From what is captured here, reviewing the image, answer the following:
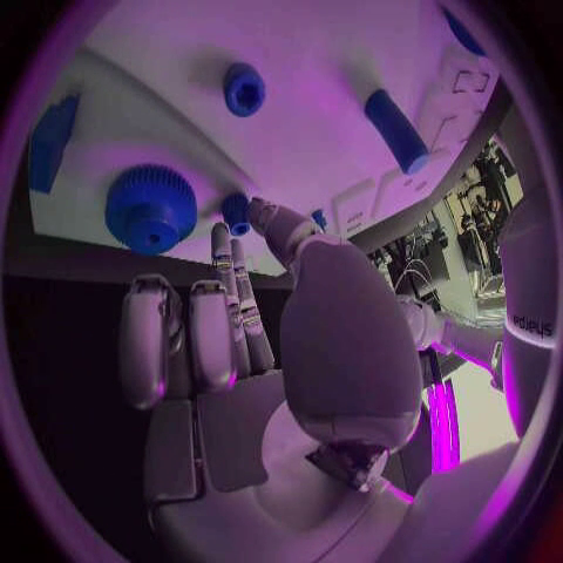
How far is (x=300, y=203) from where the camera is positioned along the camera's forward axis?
15.0cm

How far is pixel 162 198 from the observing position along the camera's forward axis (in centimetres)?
6.9

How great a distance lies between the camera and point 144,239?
77mm

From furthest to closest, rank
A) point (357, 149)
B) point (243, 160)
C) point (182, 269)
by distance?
point (182, 269)
point (357, 149)
point (243, 160)

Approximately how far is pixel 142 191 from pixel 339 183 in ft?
0.521

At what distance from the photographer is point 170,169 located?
0.070 metres

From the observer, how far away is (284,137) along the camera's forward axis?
2.89 inches

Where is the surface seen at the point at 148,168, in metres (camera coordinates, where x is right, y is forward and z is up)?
(-0.069, 0.060, 0.049)

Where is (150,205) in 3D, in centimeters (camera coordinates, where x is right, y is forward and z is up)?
(-7.0, 6.7, 3.4)

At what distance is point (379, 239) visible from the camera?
43.0 centimetres

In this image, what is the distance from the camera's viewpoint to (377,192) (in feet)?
0.540

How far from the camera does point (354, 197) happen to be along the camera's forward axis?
0.156 metres

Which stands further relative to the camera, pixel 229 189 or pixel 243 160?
pixel 229 189

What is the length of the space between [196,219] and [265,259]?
0.163 m

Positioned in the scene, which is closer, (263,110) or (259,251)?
(263,110)

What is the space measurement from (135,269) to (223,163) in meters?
0.150

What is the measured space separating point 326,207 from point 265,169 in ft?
0.350

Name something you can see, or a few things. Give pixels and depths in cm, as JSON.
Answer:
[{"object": "toothed gear", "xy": [150, 208], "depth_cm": 6.7}]
